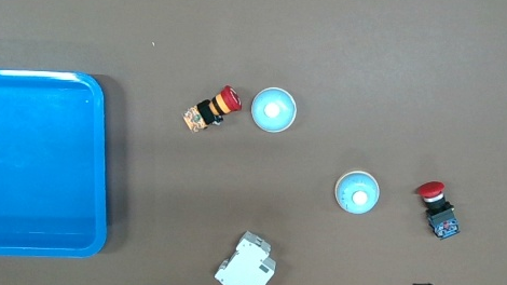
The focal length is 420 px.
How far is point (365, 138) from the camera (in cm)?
61.7
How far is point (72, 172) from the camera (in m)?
0.608
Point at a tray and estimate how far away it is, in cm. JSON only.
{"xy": [37, 122], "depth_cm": 59.8}
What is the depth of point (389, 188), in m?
0.626
